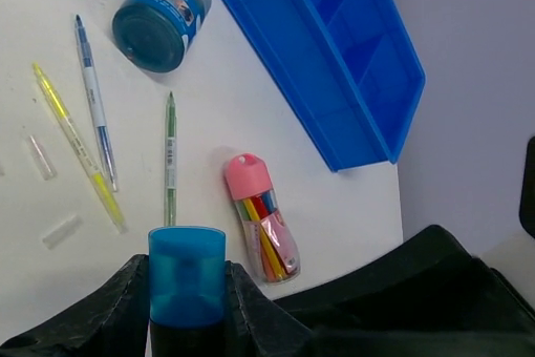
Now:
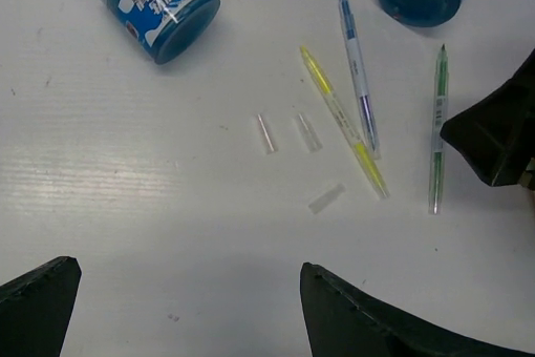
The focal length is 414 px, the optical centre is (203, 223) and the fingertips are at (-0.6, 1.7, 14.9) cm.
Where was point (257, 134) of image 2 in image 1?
out of view
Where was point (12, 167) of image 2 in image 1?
out of view
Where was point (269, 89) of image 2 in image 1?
out of view
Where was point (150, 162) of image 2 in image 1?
out of view
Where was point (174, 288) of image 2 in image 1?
out of view
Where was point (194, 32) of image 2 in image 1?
out of view
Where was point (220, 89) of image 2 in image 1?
out of view
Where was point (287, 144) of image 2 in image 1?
[16, 168]
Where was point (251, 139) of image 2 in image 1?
out of view
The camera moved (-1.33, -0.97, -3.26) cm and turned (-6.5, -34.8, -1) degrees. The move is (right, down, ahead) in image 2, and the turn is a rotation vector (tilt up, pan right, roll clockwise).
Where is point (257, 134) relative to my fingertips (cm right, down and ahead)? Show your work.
In image 1: out of view, so can't triangulate
Estimated depth ≈ 33.9 cm
Right of the camera = (x − centre x) × depth ÷ focal length = (257 − 203) × 33.9 ÷ 414 = 4.4 cm
Down from the camera = (y − centre y) × depth ÷ focal length = (134 − 223) × 33.9 ÷ 414 = -7.3 cm
From the fingertips = (right, down, depth) − fingertips = (4.4, -7.3, 33.9) − (-0.6, 1.7, 14.9) = (5.0, -9.0, 19.0) cm
Between the fingers? no
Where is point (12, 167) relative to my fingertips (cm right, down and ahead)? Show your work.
In image 1: out of view, so can't triangulate
Estimated depth ≈ 32.0 cm
Right of the camera ≈ -14.9 cm
Down from the camera ≈ -4.4 cm
From the fingertips = (right, down, depth) − fingertips = (-14.9, -4.4, 32.0) − (-0.6, 1.7, 14.9) = (-14.3, -6.1, 17.1) cm
Between the fingers? no
